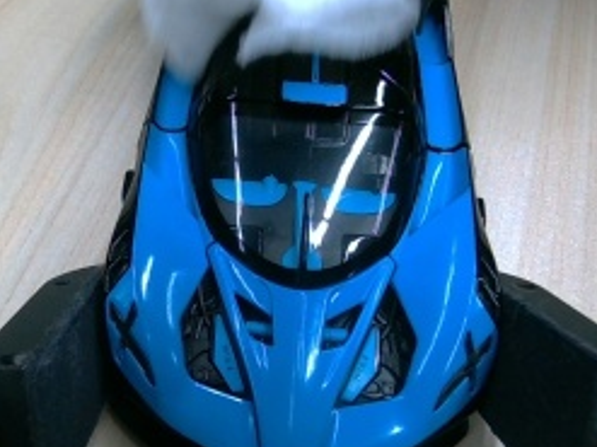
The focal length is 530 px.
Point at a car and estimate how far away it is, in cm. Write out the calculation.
Position in the image: (300, 279)
Edges: (104, 287), (481, 222)
Size in the image = √((481 - 104)² + (287 - 222)²) = 383 px
Actual size ≈ 5.9 cm
Distance from the camera = focal length · actual size / size in the image = 530 · 5.9 / 383 = 8.2 cm
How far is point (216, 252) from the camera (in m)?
0.080
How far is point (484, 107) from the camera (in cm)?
13.5
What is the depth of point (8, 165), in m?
0.128
